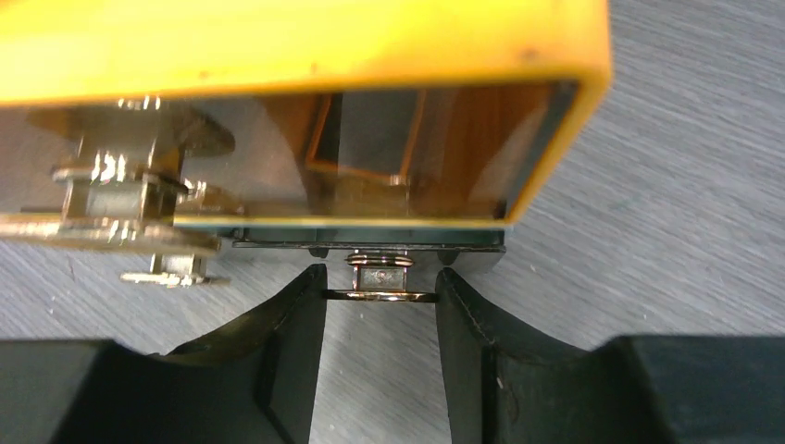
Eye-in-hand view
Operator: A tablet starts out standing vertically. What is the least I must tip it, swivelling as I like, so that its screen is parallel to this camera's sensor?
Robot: 74°
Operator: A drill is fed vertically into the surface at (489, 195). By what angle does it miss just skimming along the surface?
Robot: 3°
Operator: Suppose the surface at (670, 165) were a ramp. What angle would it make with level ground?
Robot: 0°
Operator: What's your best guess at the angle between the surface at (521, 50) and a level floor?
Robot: 5°
